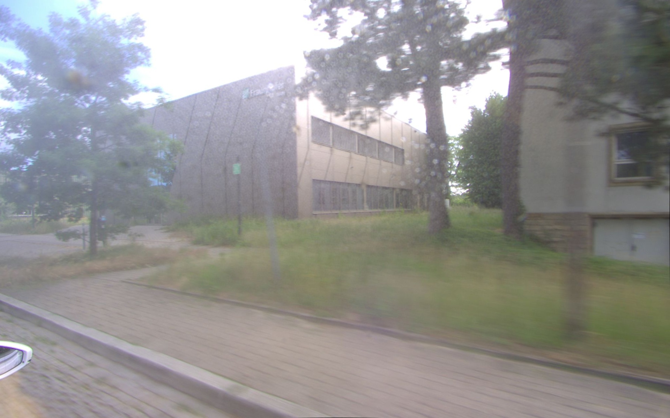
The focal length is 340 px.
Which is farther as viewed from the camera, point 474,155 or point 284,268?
point 474,155

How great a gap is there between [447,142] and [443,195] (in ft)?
5.61

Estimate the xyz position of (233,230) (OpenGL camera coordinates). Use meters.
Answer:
(-4.33, -0.60, -14.63)

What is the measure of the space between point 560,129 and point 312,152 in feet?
45.1

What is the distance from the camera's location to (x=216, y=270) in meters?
5.83

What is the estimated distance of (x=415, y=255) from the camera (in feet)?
25.5

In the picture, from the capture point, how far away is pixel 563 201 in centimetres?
1394

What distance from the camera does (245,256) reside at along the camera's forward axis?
21.8ft

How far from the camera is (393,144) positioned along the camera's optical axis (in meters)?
34.0

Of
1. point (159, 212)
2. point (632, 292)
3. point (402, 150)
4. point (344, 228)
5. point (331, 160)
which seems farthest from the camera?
point (402, 150)

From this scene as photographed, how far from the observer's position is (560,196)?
1397cm

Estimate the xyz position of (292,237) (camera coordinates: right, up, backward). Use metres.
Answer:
(-1.68, -0.84, -13.48)

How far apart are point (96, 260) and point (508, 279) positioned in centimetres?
1013

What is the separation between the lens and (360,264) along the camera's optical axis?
639cm

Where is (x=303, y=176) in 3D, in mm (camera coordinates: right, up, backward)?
(-2021, 2364, -21690)

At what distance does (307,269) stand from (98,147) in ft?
25.0

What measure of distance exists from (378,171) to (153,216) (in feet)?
75.4

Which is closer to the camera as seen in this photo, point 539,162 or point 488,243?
point 488,243

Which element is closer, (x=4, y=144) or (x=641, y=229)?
(x=4, y=144)

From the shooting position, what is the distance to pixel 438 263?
6934 mm

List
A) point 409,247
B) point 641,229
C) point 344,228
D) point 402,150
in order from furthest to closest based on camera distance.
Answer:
1. point 402,150
2. point 344,228
3. point 641,229
4. point 409,247

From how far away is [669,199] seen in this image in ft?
40.1

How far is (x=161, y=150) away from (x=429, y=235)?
8.84 meters
